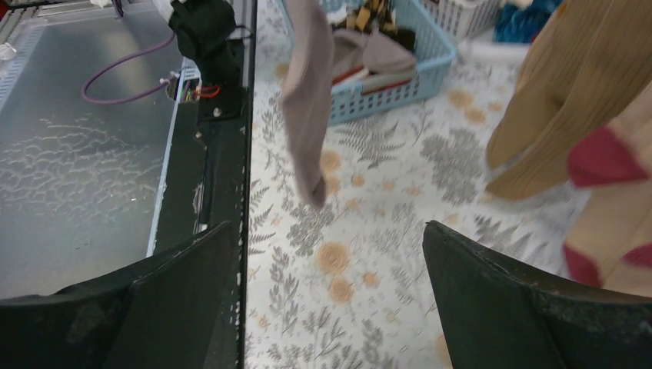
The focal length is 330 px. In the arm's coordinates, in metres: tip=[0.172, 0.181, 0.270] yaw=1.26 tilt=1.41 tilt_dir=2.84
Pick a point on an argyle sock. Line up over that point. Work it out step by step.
Argyle sock: at (610, 159)
Spot straight below the gripper: (349, 324)
Offset right in the picture ≈ 0.198 m
Offset up in the picture ≈ 0.077 m
Picture right, in the arm's axes = (cos(yaw), sin(yaw)) = (cos(1.26), sin(1.26)) = (0.306, 0.952)
Picture up, in the arm's axes = (-sin(yaw), cos(yaw)) = (-0.952, 0.306)
Move = offset right × picture right + offset up × picture up = 0.198 × (0.306, 0.952) + 0.077 × (-0.952, 0.306) = (-0.013, 0.212) m
Goal = tip + move = (0.172, 0.181) + (-0.013, 0.212) = (0.159, 0.393) m
Length of the move = √((-0.013)² + 0.212²) = 0.212 m
Lined up before the move (within 0.02 m)? 0.212 ≥ 0.02, so no
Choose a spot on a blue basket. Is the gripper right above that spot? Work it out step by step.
Blue basket: at (356, 103)
Spot straight below the gripper: (349, 324)
Offset right in the picture ≈ 0.022 m
Offset up in the picture ≈ 0.298 m
Picture right, in the arm's axes = (cos(yaw), sin(yaw)) = (cos(1.26), sin(1.26)) = (0.306, 0.952)
Picture up, in the arm's axes = (-sin(yaw), cos(yaw)) = (-0.952, 0.306)
Move = offset right × picture right + offset up × picture up = 0.022 × (0.306, 0.952) + 0.298 × (-0.952, 0.306) = (-0.277, 0.112) m
Goal = tip + move = (0.172, 0.181) + (-0.277, 0.112) = (-0.105, 0.293) m
Length of the move = √((-0.277)² + 0.112²) = 0.299 m
Lined up (within 0.02 m)? 0.299 ≥ 0.02, so no
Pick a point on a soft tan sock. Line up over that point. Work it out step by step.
Soft tan sock: at (614, 76)
Spot straight below the gripper: (349, 324)
Offset right in the picture ≈ 0.192 m
Offset up in the picture ≈ 0.117 m
Picture right, in the arm's axes = (cos(yaw), sin(yaw)) = (cos(1.26), sin(1.26)) = (0.306, 0.952)
Picture up, in the arm's axes = (-sin(yaw), cos(yaw)) = (-0.952, 0.306)
Move = offset right × picture right + offset up × picture up = 0.192 × (0.306, 0.952) + 0.117 × (-0.952, 0.306) = (-0.053, 0.219) m
Goal = tip + move = (0.172, 0.181) + (-0.053, 0.219) = (0.119, 0.400) m
Length of the move = √((-0.053)² + 0.219²) = 0.225 m
Lined up before the move (within 0.02 m)? 0.225 ≥ 0.02, so no
